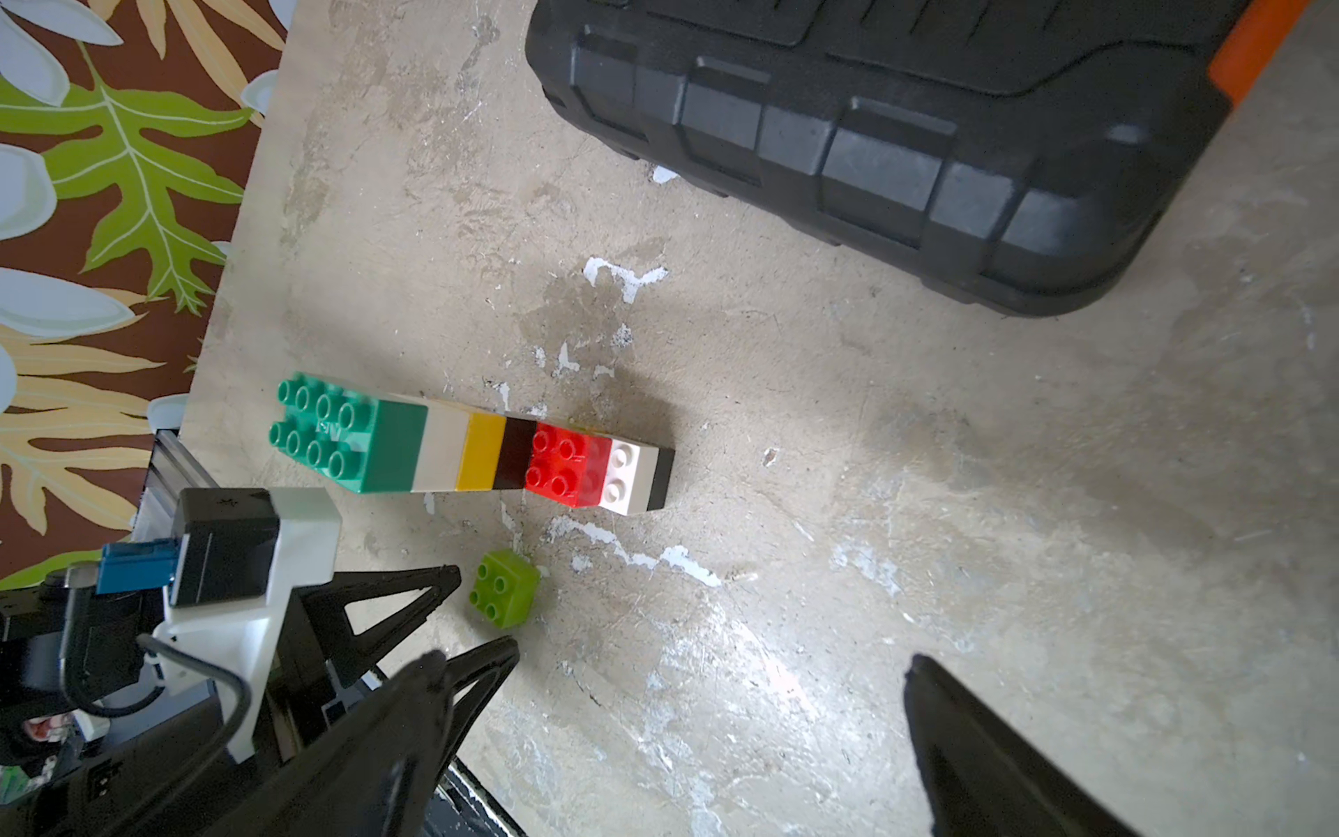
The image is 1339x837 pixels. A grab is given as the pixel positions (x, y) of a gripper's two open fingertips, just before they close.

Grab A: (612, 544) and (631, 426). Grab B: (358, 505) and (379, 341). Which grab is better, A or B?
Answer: B

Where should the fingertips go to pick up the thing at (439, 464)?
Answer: [[411, 516], [441, 372]]

